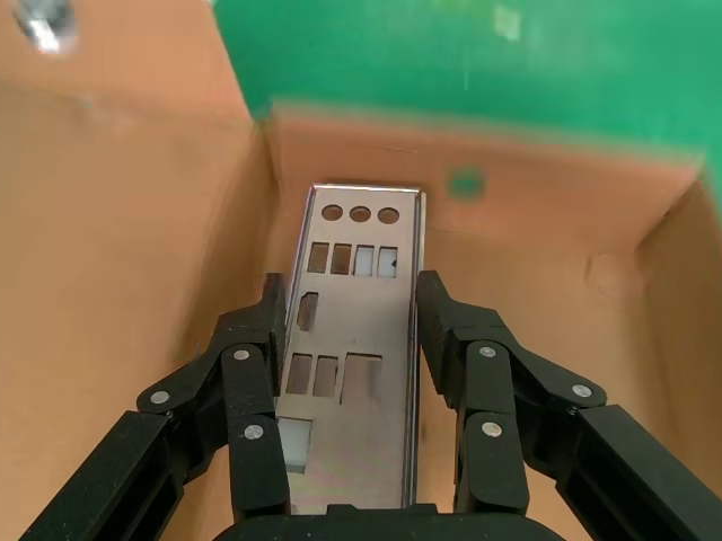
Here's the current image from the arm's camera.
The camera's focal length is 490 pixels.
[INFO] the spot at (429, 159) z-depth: 21.7cm
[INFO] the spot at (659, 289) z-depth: 23.1cm
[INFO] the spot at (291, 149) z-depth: 22.3cm
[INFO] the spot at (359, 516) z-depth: 7.2cm
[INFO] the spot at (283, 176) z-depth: 23.7cm
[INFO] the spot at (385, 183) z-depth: 23.1cm
